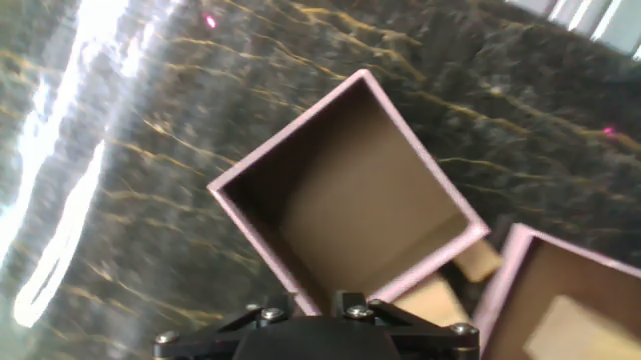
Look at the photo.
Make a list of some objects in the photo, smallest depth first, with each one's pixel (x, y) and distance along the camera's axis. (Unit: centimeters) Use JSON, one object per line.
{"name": "beige wooden block", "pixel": [434, 300], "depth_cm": 35.1}
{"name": "beige wooden block", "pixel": [480, 260], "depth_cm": 37.7}

